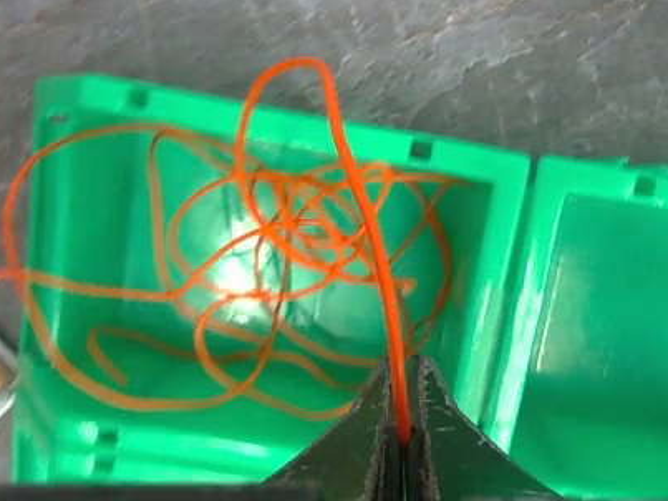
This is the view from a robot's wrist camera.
What's the distance to pixel (171, 115) from the camera position? (in centimeters) Roughly is fine. Spell it out.
Twenty-one centimetres.

What's the distance to pixel (58, 226) from the camera position? (in centimeters) Roughly is fine. Spell it out.
Twenty-five centimetres.

What's the distance to pixel (474, 171) from the camera position? (in centimeters) Roughly is fine. Spell it out.
Twenty centimetres.

What's the distance to pixel (43, 271) from the camera position? (in centimeters) Roughly is fine. Spell it out.
Twenty-six centimetres.

What's the distance to pixel (256, 206) from the camera position? (in centimeters) Roughly is fine. Spell it out.
Twenty-eight centimetres.

